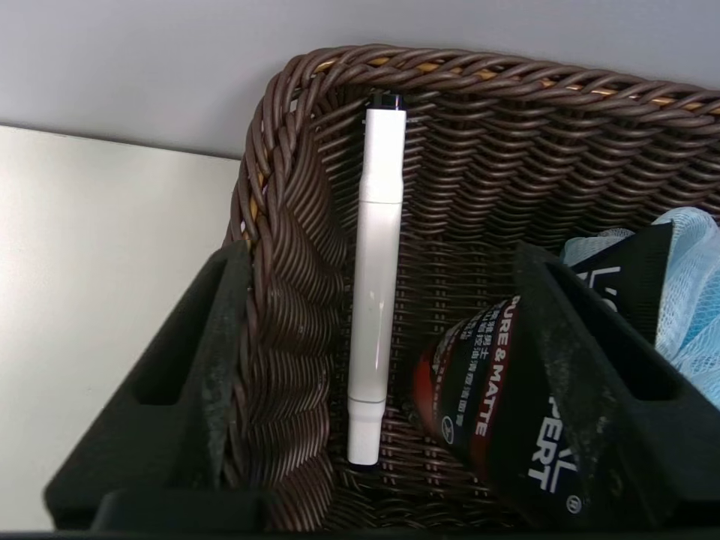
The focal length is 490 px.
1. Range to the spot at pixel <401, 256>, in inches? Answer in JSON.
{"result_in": 10.0}
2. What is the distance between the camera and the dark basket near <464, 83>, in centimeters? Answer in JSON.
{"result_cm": 16.3}
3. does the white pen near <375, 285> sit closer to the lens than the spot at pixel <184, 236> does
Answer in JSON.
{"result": true}
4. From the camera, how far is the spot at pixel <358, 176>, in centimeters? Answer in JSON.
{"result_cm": 20.6}
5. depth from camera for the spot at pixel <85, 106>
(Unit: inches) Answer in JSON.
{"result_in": 9.5}
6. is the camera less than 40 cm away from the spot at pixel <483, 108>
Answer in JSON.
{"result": true}
